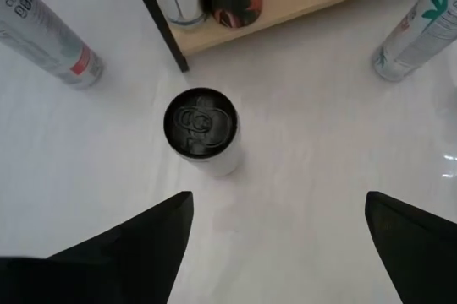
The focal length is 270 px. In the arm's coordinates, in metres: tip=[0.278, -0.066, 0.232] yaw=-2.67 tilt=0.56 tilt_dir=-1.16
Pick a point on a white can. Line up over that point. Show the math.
White can: at (201, 122)
Going straight down, the gripper lands at: (253, 210)
Error right in the picture ~ -0.042 m
Error up in the picture ~ 0.060 m
Picture right, in the arm's axes = (cos(yaw), sin(yaw)) = (cos(-2.67), sin(-2.67)) = (-0.891, -0.454)
Picture up, in the arm's axes = (-sin(yaw), cos(yaw)) = (0.454, -0.891)
Move = error right * picture right + error up * picture up = -0.042 * (-0.891, -0.454) + 0.060 * (0.454, -0.891) = (0.065, -0.034) m
Goal = tip + move = (0.278, -0.066) + (0.065, -0.034) = (0.343, -0.100) m
Length of the move = sqrt(0.065**2 + (-0.034)**2) = 0.073 m
Already lined up (within 0.02 m)? 0.073 >= 0.02, so no
